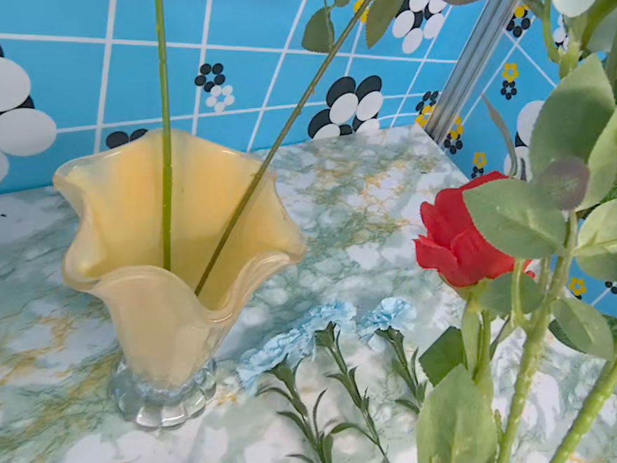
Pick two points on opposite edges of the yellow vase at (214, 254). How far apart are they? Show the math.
True size ≈ 12.1 cm
Opposite edges: (103, 301), (294, 222)
Size in pixels = √((294 − 103)² + (301 − 222)²) = 207 px
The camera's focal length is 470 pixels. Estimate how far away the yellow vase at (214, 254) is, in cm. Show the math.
Distance from the camera = focal length × true size / size in pixels = 470 × 12.1 / 207 = 27.5 cm
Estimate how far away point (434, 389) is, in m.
0.216
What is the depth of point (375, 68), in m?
0.760
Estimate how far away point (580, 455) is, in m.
0.583
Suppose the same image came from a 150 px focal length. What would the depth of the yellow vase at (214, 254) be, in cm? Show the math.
Distance from the camera = focal length × true size / size in pixels = 150 × 12.1 / 207 = 8.8 cm
